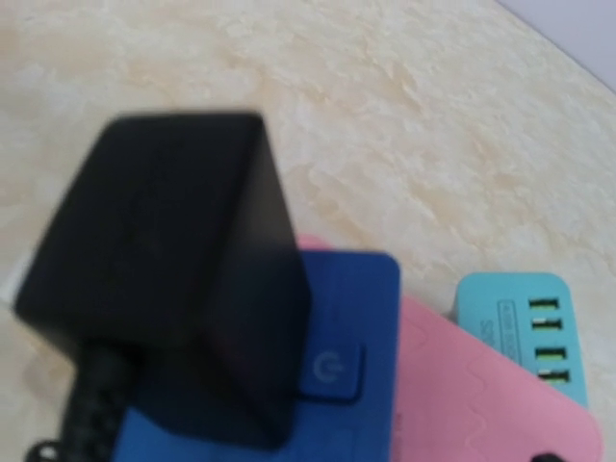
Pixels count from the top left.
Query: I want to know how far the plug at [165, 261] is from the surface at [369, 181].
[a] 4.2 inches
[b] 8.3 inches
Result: b
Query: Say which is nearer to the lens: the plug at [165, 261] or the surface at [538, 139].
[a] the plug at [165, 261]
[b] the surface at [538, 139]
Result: a
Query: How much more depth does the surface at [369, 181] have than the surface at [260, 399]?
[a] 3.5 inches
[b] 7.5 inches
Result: b
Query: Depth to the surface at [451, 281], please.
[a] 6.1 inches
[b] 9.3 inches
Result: b
